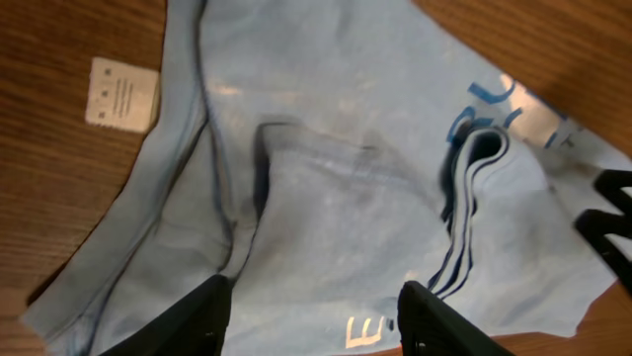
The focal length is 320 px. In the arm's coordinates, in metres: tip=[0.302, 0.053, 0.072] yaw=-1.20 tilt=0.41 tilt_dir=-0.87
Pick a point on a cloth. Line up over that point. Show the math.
Cloth: at (314, 188)
Where the gripper would land: (266, 214)
Error right in the picture ≈ 0.024 m
Error up in the picture ≈ 0.009 m
Picture right, in the arm's axes = (cos(yaw), sin(yaw)) = (cos(-1.20), sin(-1.20)) = (0.362, -0.932)
Picture up, in the arm's axes = (-sin(yaw), cos(yaw)) = (0.932, 0.362)
Move = error right × picture right + error up × picture up = 0.024 × (0.362, -0.932) + 0.009 × (0.932, 0.362) = (0.017, -0.019) m
New position = tip + move = (0.302, 0.053) + (0.017, -0.019) = (0.319, 0.034) m
Length of the move = √(0.017² + (-0.019)²) = 0.025 m
Lined up to begin with (within 0.02 m)? 0.025 ≥ 0.02, so no
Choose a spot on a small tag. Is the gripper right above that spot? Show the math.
Small tag: at (123, 97)
Where the gripper would land: (266, 214)
Error right in the picture ≈ -0.052 m
Error up in the picture ≈ 0.050 m
Picture right, in the arm's axes = (cos(yaw), sin(yaw)) = (cos(-1.20), sin(-1.20)) = (0.362, -0.932)
Picture up, in the arm's axes = (-sin(yaw), cos(yaw)) = (0.932, 0.362)
Move = error right × picture right + error up × picture up = -0.052 × (0.362, -0.932) + 0.050 × (0.932, 0.362) = (0.028, 0.067) m
New position = tip + move = (0.302, 0.053) + (0.028, 0.067) = (0.330, 0.120) m
Length of the move = √(0.028² + 0.067²) = 0.073 m
Lined up (within 0.02 m)? 0.073 ≥ 0.02, so no
